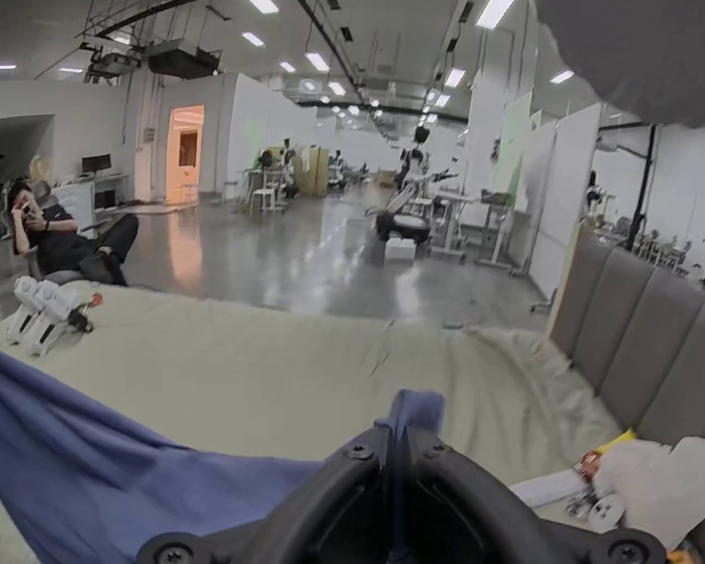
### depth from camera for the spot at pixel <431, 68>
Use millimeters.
6105 millimeters

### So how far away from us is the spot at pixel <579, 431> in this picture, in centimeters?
46.7 centimeters

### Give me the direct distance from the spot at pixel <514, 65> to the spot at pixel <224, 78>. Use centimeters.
599.9 centimeters

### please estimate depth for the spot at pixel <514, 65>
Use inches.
169.2 inches

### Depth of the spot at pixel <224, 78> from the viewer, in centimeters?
567.9 centimeters

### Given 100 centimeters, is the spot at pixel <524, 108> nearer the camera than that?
no

